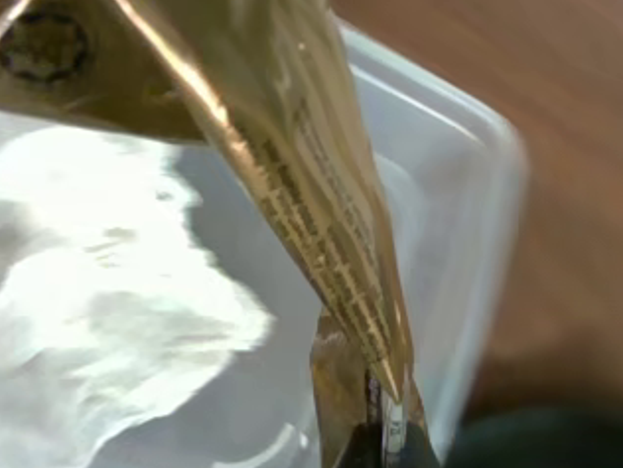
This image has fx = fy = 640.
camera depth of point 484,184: 35 centimeters
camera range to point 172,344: 28 centimeters
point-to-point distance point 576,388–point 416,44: 21 centimeters
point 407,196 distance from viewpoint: 34 centimeters
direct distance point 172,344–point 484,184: 19 centimeters
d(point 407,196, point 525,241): 8 centimeters
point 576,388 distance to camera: 35 centimeters
